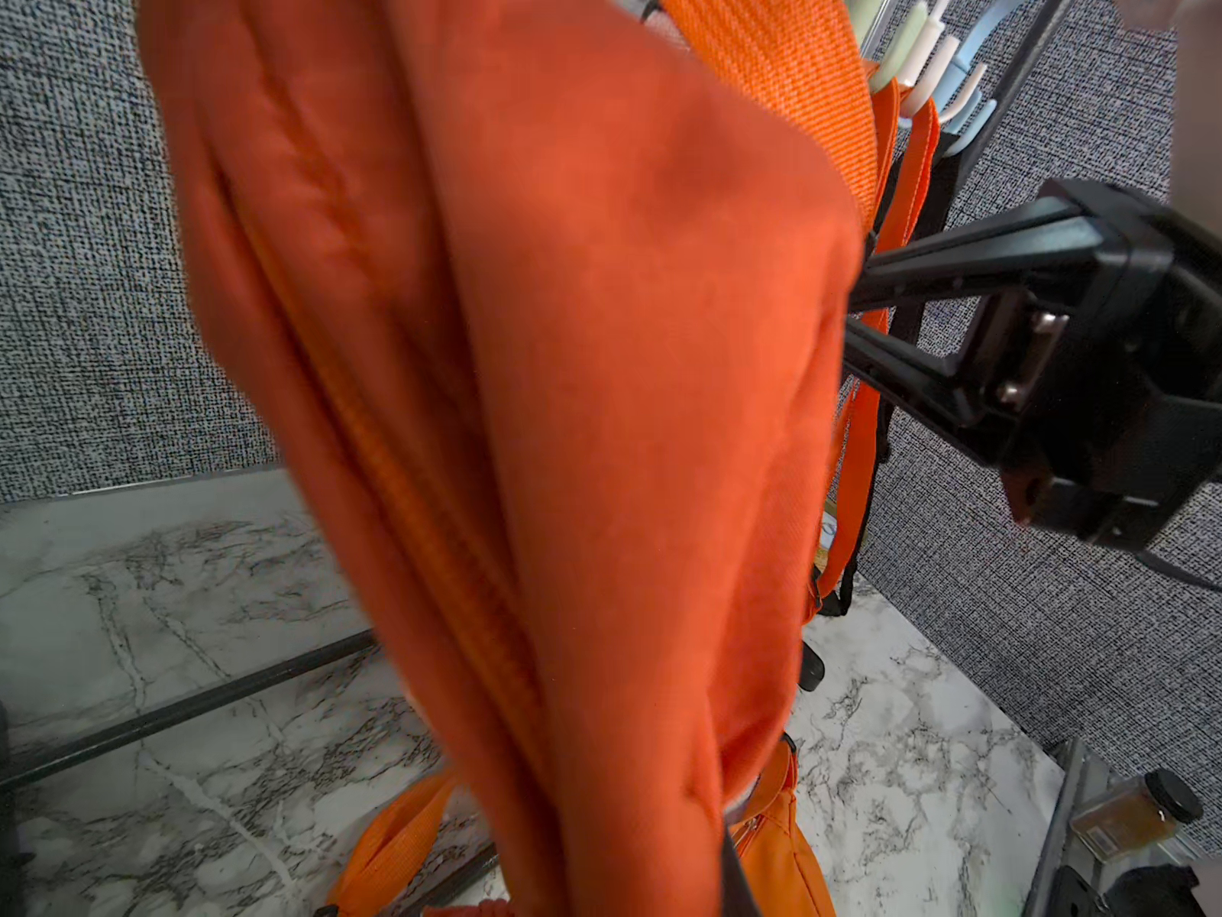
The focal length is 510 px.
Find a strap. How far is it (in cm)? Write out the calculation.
Pixel: (397, 842)
Opposite edges: (364, 832), (420, 867)
Apparent span = sqrt((420 - 364)^2 + (867 - 832)^2) = 66 px
True span: about 4.0 cm
Depth = focal length * true span / apparent span = 510 * 4.0 / 66 = 30.9 cm
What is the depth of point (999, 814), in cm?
53.0
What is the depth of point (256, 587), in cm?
41.8
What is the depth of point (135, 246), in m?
0.398
